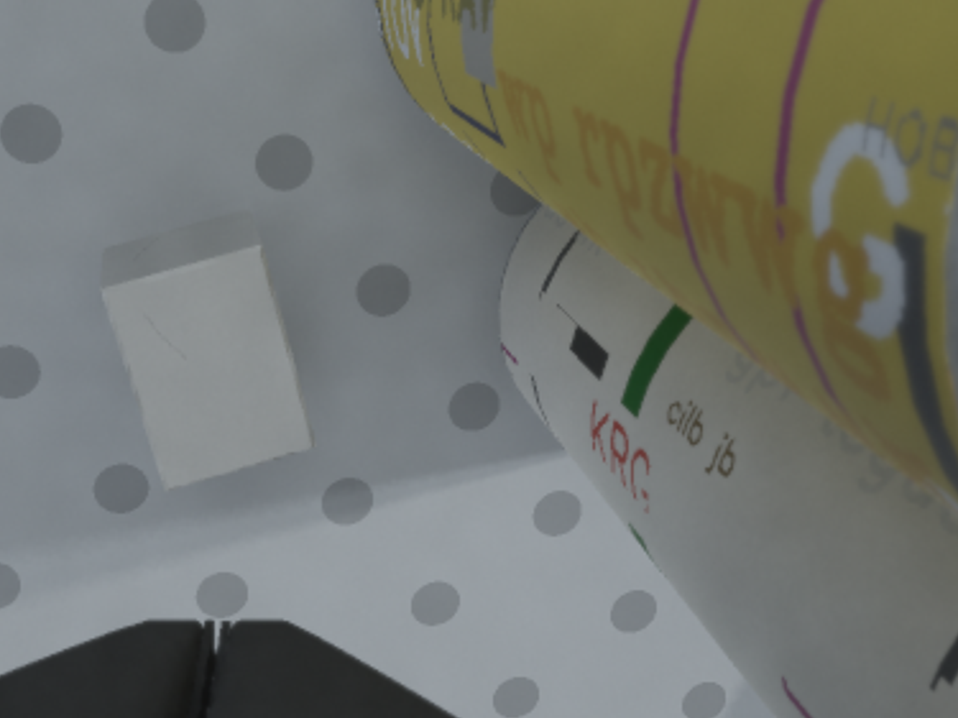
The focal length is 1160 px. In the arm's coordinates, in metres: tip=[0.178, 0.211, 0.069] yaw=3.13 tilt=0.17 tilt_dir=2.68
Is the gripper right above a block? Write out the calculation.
Block: pixel (205, 348)
Where the gripper would land: (194, 463)
Gap right in the picture ≈ 0.002 m
Gap up in the picture ≈ 0.018 m
Picture right, in the arm's axes = (cos(yaw), sin(yaw)) = (cos(3.13), sin(3.13)) = (-1.000, 0.012)
Picture up, in the arm's axes = (-sin(yaw), cos(yaw)) = (-0.012, -1.000)
Move = gap right × picture right + gap up × picture up = 0.002 × (-1.000, 0.012) + 0.018 × (-0.012, -1.000) = (-0.002, -0.018) m
Target = tip + move = (0.178, 0.211) + (-0.002, -0.018) = (0.176, 0.193) m
Distance to move = √((-0.002)² + (-0.018)²) = 0.018 m
Lined up (within 0.02 m)? 0.018 < 0.02, so yes
